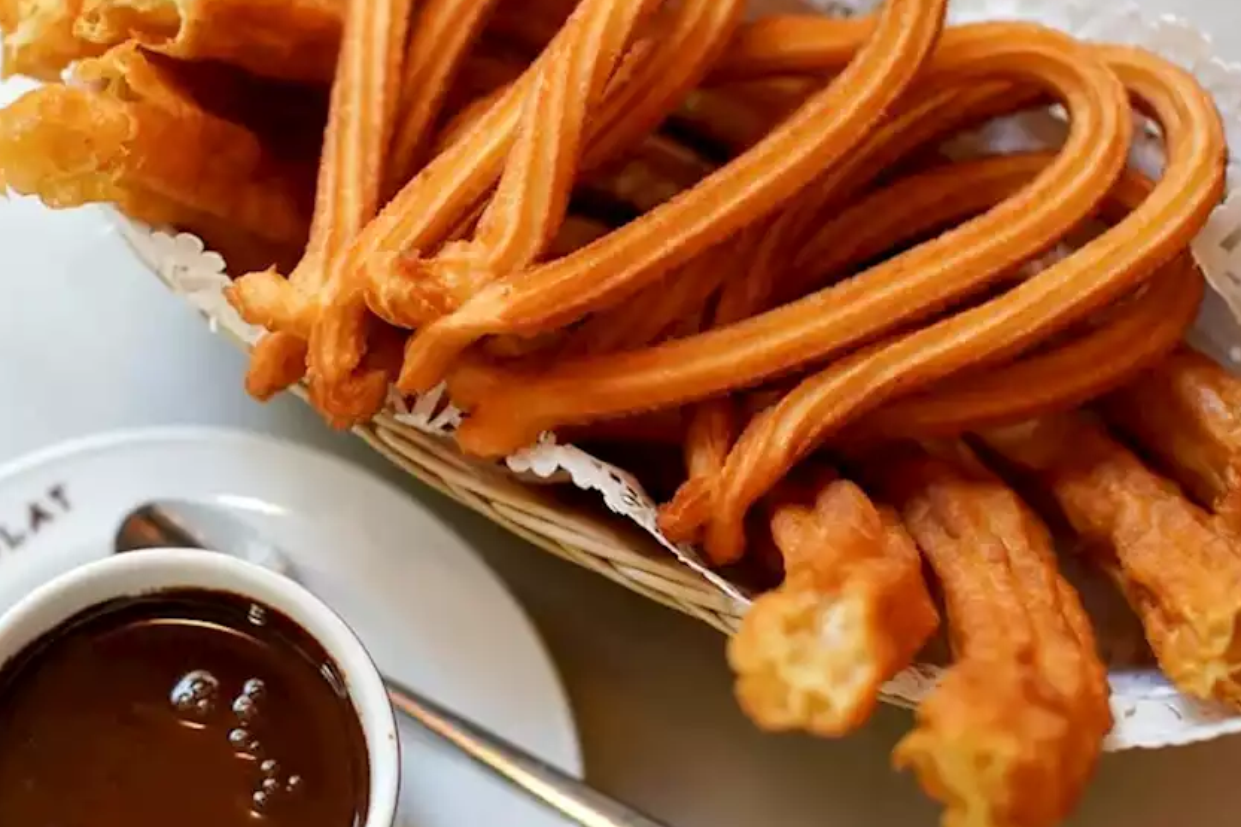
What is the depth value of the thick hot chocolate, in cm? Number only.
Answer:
41
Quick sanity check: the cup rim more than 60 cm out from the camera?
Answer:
No
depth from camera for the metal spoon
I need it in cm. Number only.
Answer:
45
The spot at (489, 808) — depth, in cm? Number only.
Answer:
44
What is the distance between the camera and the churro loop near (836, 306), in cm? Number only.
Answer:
42
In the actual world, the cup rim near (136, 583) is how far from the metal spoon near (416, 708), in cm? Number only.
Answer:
6
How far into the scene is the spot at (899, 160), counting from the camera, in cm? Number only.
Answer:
48
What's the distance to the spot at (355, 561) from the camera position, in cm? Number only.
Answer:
46
